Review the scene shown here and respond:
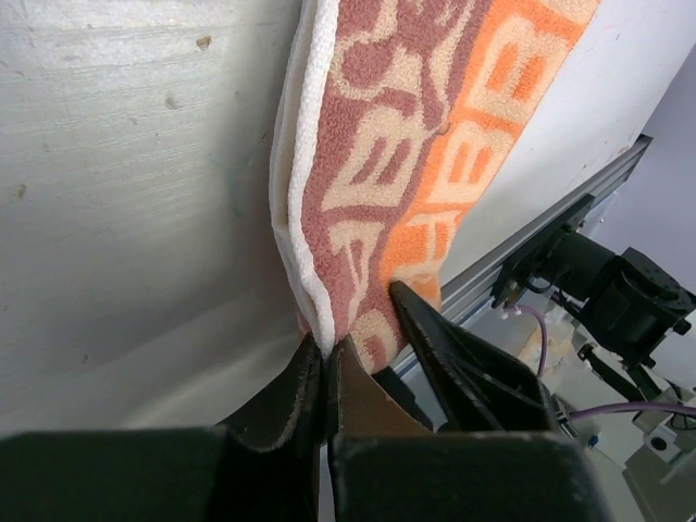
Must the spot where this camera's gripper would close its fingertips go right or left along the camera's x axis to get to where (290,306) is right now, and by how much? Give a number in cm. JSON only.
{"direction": "left", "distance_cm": 2.0}

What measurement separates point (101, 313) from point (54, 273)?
0.020 m

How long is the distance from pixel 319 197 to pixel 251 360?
0.094 metres

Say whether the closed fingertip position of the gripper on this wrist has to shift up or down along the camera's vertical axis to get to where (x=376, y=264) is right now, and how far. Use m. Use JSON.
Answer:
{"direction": "up", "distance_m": 0.024}

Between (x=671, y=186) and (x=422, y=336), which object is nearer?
(x=422, y=336)

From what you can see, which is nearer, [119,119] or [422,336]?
[119,119]

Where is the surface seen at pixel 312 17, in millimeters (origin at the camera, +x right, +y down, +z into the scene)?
(-10, -59, 100)

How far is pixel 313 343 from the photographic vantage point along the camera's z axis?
127 mm

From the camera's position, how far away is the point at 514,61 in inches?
6.15

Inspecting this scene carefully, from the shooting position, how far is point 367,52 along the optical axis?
11.1 centimetres

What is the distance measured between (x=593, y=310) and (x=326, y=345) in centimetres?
39.3

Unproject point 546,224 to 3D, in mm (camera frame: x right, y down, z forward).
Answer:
(198, -41, 438)

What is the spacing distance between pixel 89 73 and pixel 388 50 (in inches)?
2.87

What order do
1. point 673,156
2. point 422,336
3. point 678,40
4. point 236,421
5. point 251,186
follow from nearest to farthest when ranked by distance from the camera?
point 236,421
point 251,186
point 422,336
point 678,40
point 673,156

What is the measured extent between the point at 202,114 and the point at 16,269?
5.5 cm

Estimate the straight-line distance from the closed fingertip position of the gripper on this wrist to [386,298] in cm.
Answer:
3.8

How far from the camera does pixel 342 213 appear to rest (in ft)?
0.442

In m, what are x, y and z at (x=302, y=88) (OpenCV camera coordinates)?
(-0.013, -0.043, 0.104)

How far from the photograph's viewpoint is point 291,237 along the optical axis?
0.119m

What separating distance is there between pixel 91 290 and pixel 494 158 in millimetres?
161

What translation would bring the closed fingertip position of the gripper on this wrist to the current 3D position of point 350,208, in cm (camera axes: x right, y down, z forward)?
(0.7, -4.3, -1.1)

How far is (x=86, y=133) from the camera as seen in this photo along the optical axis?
88mm

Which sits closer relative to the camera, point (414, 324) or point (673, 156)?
point (414, 324)

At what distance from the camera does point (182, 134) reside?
0.103 m

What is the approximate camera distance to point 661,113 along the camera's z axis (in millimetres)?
585

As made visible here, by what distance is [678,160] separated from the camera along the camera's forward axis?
1.958 ft

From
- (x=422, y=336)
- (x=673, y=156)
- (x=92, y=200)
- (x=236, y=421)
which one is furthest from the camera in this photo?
(x=673, y=156)
